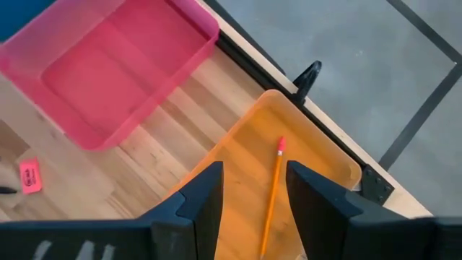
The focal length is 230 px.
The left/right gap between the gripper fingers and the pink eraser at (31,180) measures 32 cm left.
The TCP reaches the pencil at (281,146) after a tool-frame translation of 7 cm right, 11 cm down and 26 cm forward.
